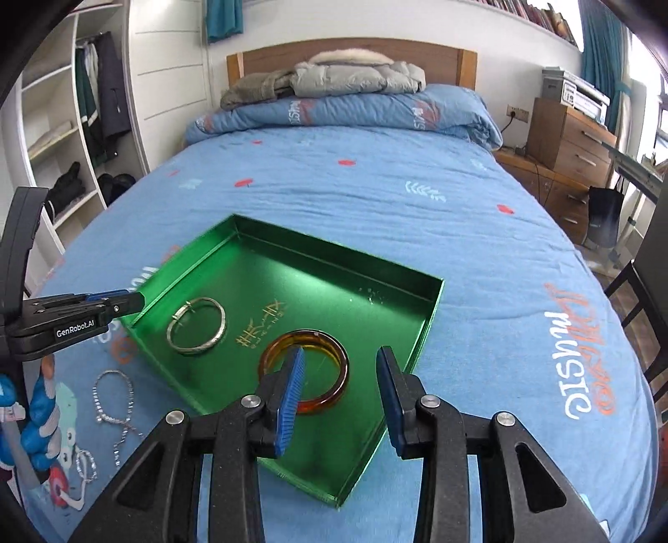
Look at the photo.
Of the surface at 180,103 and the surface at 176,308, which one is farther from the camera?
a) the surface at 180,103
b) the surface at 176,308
a) the surface at 180,103
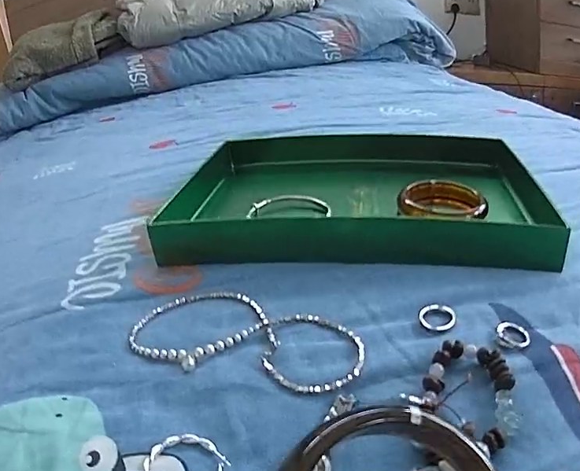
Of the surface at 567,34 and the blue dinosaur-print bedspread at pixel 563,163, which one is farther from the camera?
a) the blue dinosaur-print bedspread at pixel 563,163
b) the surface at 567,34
b) the surface at 567,34
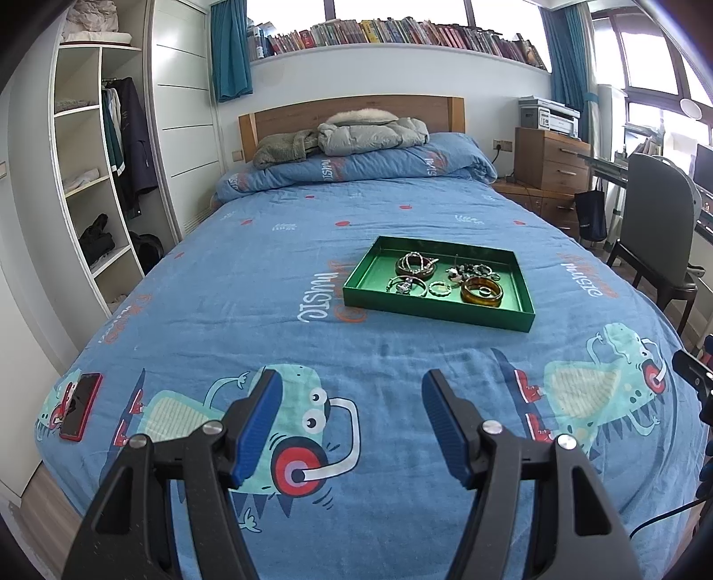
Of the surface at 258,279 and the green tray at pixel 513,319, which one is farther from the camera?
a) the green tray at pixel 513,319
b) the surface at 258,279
b) the surface at 258,279
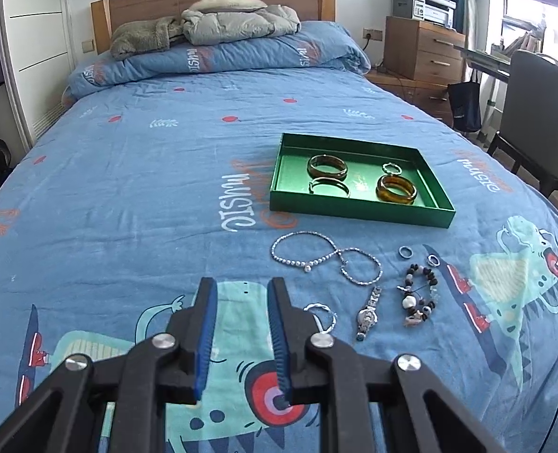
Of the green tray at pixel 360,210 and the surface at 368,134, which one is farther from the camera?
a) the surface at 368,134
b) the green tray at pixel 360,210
a) the surface at 368,134
